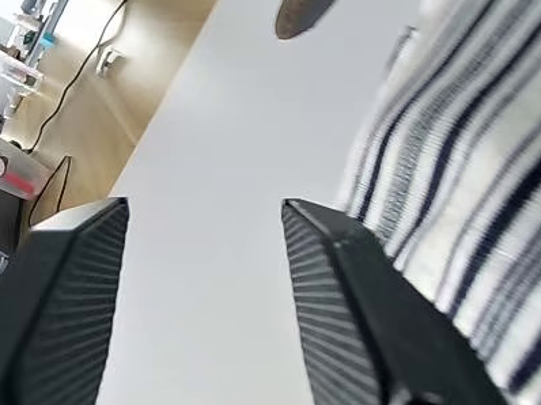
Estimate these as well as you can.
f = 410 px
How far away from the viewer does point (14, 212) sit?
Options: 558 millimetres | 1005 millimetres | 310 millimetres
558 millimetres
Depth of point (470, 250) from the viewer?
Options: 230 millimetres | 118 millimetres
118 millimetres
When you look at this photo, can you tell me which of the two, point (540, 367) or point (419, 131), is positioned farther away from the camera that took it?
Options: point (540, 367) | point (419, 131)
point (419, 131)
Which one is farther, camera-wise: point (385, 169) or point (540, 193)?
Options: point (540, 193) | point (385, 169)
point (385, 169)
